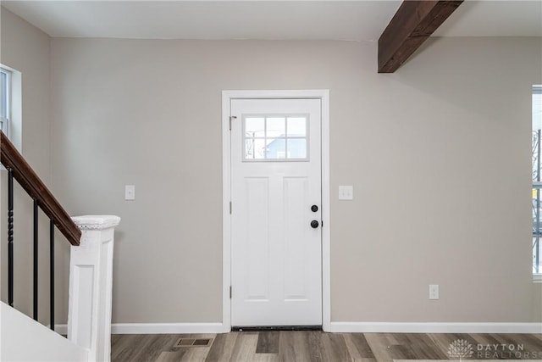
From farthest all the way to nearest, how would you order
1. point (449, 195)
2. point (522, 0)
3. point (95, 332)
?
point (449, 195)
point (522, 0)
point (95, 332)

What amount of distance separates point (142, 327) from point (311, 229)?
1.62 m

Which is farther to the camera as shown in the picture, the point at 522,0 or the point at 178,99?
the point at 178,99

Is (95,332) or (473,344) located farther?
(473,344)

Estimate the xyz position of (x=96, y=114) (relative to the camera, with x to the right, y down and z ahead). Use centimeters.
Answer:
(-146, -56, 306)

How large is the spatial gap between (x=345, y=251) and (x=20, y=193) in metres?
2.51

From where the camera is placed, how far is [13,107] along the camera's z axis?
2.74 metres

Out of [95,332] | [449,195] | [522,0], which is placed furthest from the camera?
[449,195]

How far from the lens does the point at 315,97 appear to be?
309cm

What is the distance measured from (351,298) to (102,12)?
9.55 ft

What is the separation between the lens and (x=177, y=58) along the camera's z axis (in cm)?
307

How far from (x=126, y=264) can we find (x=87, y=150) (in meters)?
1.01

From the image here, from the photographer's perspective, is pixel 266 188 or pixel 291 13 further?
pixel 266 188

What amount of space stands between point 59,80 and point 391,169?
2869mm

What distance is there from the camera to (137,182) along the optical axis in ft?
10.0

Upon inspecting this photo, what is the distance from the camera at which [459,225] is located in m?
3.05

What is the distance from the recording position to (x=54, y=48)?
3.06 m

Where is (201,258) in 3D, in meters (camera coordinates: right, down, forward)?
(-0.58, 0.65, 3.07)

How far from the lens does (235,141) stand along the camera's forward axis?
3.12 m

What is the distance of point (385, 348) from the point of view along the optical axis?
107 inches

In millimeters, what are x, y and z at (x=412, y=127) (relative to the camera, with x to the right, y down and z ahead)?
(1186, -446, 3062)

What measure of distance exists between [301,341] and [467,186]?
6.09 ft

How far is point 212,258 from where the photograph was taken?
307cm
